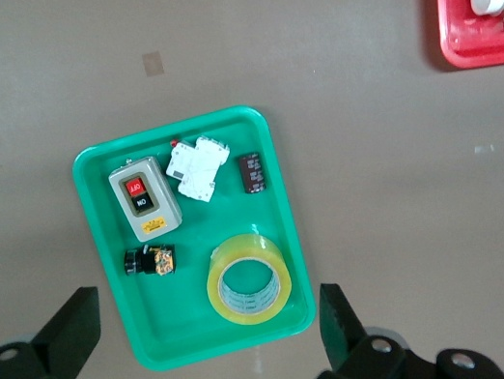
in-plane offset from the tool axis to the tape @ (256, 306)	right: 39 mm / down: 181 mm
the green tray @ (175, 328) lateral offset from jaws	left: 78 mm
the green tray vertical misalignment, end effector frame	down: 232 mm
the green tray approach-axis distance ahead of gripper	366 mm
